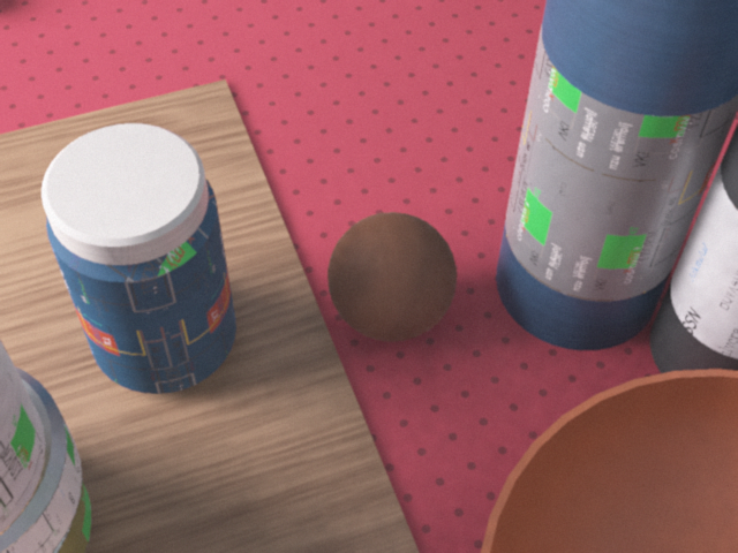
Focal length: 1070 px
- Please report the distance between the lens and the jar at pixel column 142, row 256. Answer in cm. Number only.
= 38.1
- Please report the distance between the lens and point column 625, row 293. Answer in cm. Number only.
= 44.4
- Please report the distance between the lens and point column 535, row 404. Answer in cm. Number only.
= 46.3
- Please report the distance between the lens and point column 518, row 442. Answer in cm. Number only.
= 45.2
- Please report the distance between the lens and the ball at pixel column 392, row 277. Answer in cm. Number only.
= 43.9
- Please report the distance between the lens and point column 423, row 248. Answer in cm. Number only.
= 44.4
